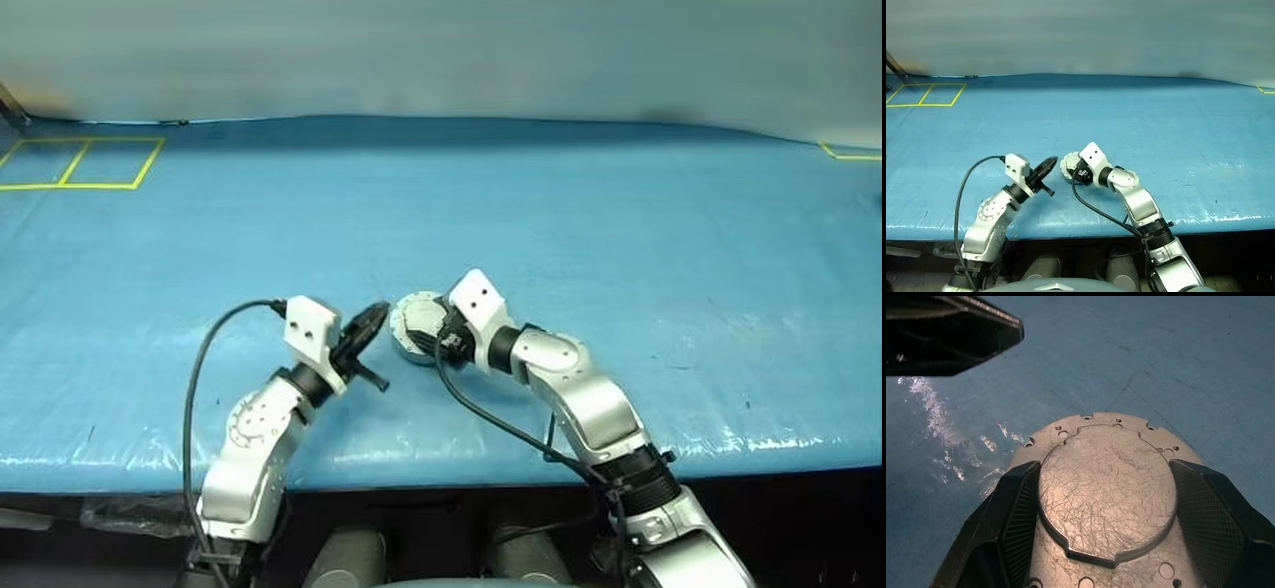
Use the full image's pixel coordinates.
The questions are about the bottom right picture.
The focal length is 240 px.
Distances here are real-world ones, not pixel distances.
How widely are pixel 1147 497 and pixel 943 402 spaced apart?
175 mm

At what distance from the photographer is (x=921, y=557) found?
0.117 meters

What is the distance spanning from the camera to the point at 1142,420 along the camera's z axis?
5.17 inches

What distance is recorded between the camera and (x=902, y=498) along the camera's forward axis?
0.450 feet

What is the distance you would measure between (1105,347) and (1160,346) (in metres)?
0.057

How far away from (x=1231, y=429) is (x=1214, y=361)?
9.0 centimetres

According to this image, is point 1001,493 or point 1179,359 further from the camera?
point 1179,359

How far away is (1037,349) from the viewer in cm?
23.9

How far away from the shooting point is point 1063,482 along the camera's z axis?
96 mm

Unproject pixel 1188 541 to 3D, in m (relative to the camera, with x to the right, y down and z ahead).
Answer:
(0.038, 0.035, 0.085)

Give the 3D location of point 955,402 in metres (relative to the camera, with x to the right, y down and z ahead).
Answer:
(-0.100, -0.032, 0.191)

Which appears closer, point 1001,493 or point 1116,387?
point 1001,493

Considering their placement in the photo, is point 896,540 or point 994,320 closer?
point 994,320

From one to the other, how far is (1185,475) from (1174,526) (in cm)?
2.0

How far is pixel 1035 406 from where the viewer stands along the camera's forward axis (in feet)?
0.620

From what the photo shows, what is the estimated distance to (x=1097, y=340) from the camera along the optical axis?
0.252m

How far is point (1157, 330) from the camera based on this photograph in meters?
0.268
